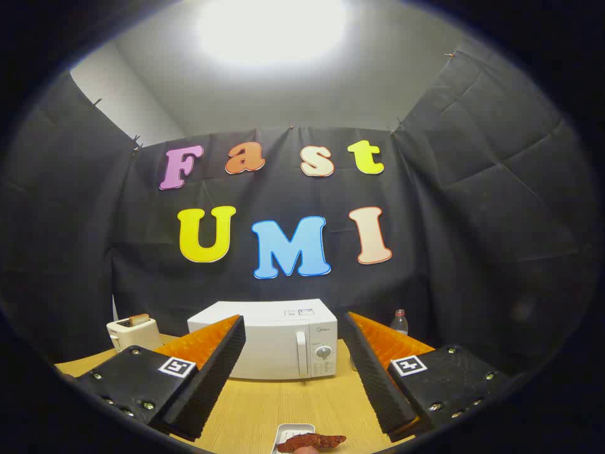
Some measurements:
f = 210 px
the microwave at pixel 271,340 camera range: 44.1 cm.
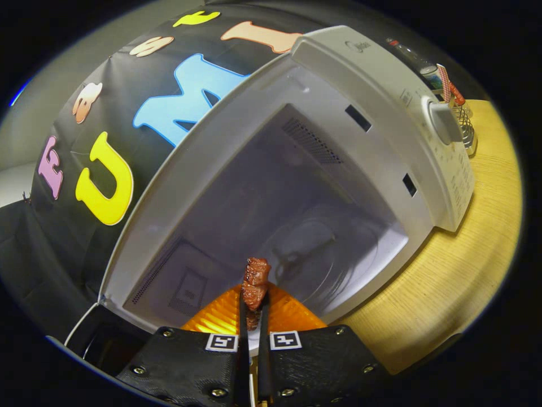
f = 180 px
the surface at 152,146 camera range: 45.4 cm.
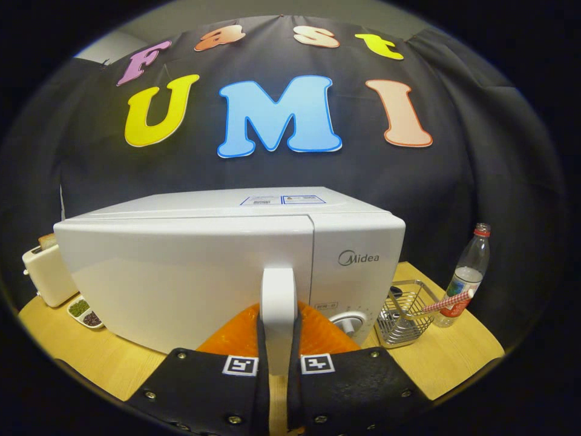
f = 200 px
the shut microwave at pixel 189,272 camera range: 12.3 cm.
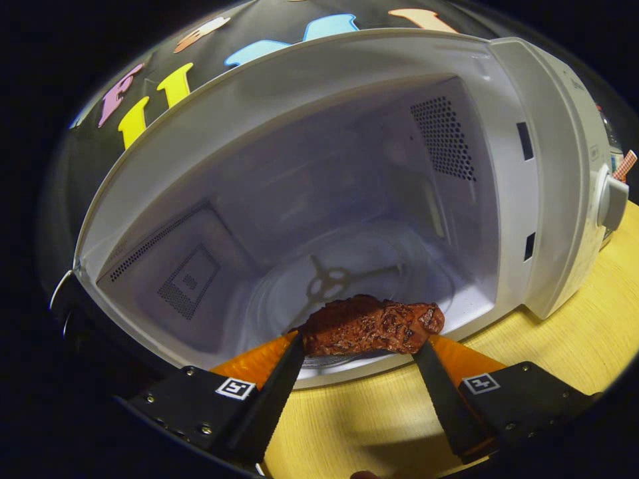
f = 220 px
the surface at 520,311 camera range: 12.0 cm.
